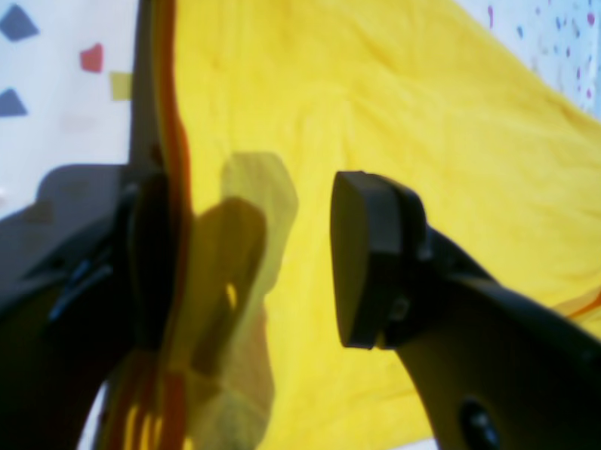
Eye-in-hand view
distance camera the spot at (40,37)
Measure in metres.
I'd say 0.092 m.
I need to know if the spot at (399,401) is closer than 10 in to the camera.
Yes.
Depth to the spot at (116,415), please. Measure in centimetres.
About 10.2 cm.
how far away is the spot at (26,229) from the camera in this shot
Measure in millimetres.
Approximately 91 mm.
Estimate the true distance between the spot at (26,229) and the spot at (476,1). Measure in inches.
Around 10.0 in, point to point.
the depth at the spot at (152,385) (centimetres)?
I'd say 10.2 cm.
